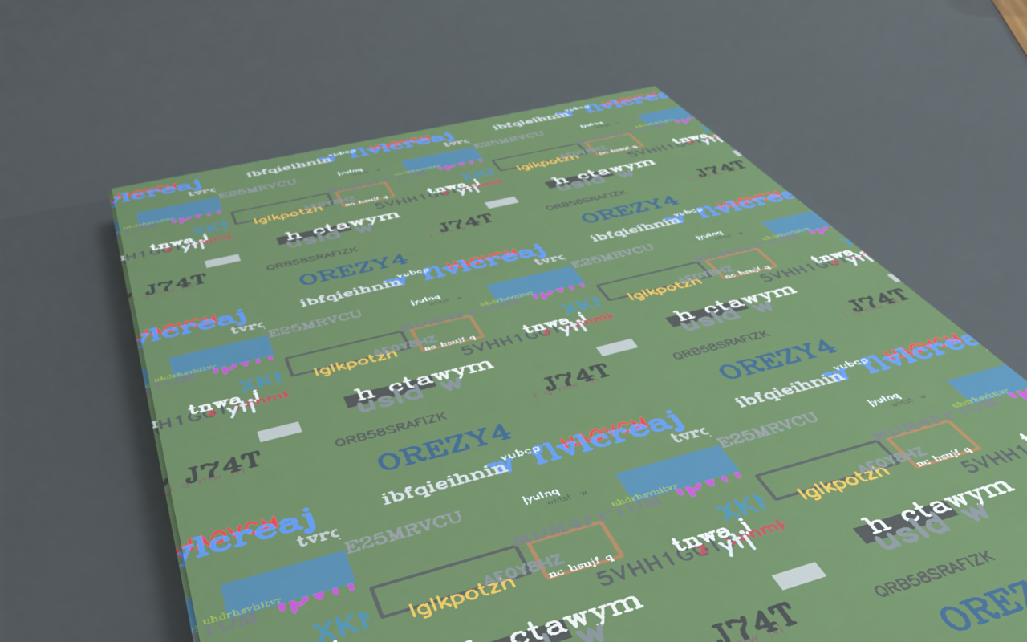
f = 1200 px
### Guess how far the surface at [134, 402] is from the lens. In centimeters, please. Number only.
25.0

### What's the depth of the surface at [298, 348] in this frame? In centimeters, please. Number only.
24.7

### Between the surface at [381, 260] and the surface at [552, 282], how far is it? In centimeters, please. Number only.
4.1

